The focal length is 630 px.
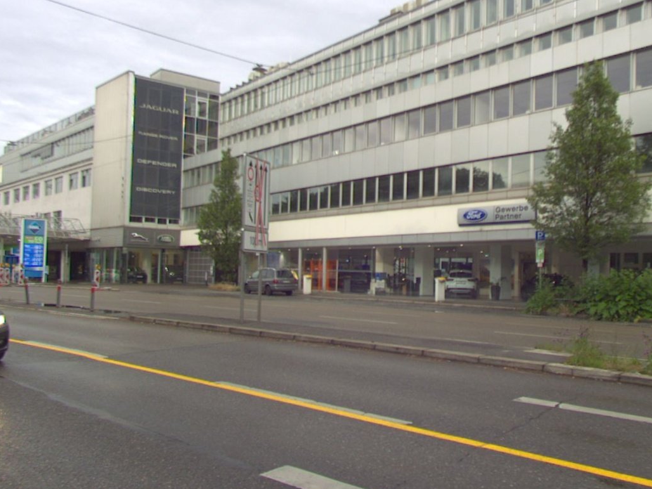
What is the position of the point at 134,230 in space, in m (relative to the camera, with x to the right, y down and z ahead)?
(-17.42, -1.24, 59.11)

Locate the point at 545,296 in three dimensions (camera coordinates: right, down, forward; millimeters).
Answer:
(8830, 2030, 24884)

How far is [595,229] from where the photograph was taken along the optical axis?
2242cm

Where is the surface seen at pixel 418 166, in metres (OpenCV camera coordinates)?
(5.28, -4.29, 35.57)

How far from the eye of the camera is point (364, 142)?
43023 millimetres

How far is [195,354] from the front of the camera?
412 inches

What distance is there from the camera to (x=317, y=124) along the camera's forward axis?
144ft

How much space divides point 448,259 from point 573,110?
108 ft

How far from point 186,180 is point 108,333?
4990cm

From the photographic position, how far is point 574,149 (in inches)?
932

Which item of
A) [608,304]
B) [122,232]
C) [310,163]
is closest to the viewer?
[608,304]

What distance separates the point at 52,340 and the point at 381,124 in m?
29.6

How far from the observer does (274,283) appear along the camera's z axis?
1600 inches

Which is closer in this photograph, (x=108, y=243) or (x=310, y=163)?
(x=310, y=163)

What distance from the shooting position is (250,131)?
5927 centimetres

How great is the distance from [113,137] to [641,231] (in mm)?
50754

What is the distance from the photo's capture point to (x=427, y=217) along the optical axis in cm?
3489

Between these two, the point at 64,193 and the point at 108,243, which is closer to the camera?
the point at 108,243

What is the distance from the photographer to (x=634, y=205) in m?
25.1

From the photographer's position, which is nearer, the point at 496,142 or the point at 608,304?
the point at 608,304

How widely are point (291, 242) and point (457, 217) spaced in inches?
625

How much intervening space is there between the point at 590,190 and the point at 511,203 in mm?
7716

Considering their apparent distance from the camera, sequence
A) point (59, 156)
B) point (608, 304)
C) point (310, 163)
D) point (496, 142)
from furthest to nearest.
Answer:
1. point (59, 156)
2. point (310, 163)
3. point (496, 142)
4. point (608, 304)
